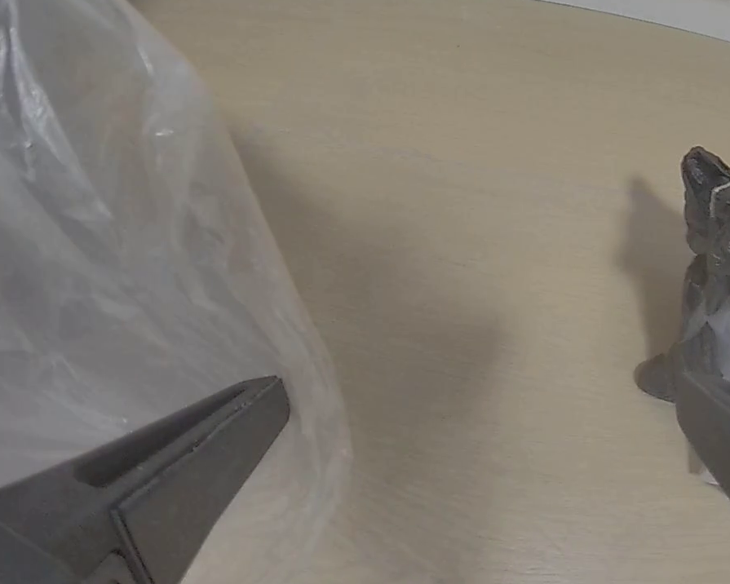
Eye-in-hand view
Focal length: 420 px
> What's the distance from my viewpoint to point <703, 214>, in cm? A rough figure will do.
18 centimetres
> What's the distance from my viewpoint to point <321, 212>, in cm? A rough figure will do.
31 centimetres
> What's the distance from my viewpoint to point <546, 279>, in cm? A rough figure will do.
26 centimetres
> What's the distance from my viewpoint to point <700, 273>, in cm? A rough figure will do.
19 centimetres
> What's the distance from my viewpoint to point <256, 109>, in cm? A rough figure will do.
36 centimetres
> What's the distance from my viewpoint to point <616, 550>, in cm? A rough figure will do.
20 centimetres
